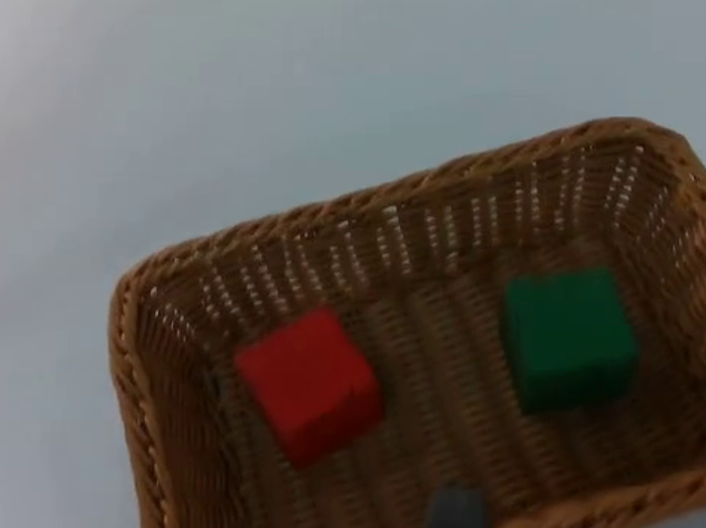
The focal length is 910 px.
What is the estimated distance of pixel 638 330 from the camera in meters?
0.459

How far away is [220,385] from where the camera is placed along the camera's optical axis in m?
0.462

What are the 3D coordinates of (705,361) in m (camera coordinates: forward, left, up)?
(0.439, -0.172, -0.048)

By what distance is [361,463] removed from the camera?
43.5cm

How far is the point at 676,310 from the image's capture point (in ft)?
1.486

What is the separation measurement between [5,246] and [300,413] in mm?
229

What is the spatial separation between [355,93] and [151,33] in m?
0.143

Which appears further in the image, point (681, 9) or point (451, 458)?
point (681, 9)

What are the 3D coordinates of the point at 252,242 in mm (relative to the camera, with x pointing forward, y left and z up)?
(443, 48, 10)

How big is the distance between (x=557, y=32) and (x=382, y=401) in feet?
0.909

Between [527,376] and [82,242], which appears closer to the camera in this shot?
[527,376]

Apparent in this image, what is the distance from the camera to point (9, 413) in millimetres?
473

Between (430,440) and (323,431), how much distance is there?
0.059 metres

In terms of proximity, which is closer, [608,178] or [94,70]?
[608,178]

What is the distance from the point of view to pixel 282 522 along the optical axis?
423 mm

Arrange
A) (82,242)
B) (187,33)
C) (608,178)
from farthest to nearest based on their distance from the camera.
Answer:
(187,33) → (82,242) → (608,178)

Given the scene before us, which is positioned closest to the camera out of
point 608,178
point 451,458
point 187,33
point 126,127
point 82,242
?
point 451,458

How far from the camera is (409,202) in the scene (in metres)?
0.451

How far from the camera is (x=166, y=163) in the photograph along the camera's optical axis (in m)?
0.549

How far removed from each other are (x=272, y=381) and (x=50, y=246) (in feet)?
0.624

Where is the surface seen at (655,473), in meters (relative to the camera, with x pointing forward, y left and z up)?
(0.420, -0.142, -0.098)

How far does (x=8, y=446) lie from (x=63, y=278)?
0.098 m

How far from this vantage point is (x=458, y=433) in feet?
1.439
